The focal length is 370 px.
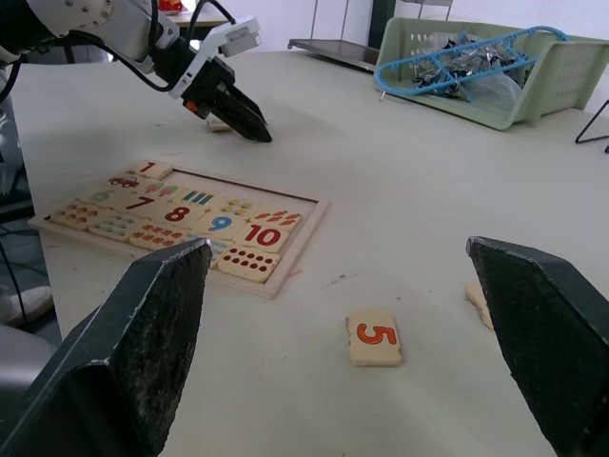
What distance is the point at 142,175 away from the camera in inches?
13.37

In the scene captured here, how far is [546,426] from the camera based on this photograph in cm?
7.2

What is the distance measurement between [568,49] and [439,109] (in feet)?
0.562

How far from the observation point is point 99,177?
0.347 meters

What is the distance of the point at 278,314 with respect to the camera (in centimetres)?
22.0

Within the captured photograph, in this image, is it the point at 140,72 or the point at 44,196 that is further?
the point at 140,72

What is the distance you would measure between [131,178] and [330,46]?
0.704m

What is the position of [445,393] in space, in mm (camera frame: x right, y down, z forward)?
(70, 81, 181)

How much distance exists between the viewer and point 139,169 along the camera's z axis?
34.7cm

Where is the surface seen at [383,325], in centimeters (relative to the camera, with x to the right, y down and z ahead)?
(4.5, 5.5, 20.9)

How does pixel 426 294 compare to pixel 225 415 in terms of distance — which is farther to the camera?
pixel 426 294

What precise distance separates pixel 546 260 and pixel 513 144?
1.506 feet

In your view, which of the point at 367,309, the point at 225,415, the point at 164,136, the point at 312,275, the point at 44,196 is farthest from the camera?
the point at 164,136

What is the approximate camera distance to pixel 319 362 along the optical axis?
0.193 meters

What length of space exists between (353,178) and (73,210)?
9.62 inches

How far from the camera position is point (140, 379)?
2.45 inches

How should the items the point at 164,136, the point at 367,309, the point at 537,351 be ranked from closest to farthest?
1. the point at 537,351
2. the point at 367,309
3. the point at 164,136

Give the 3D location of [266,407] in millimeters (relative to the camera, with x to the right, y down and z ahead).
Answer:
(-17, 83, 172)

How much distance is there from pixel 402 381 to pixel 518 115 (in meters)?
0.448

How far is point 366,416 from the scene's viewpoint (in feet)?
0.559

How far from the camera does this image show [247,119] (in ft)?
1.365

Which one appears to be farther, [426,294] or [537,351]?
[426,294]

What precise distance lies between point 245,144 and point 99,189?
164 mm
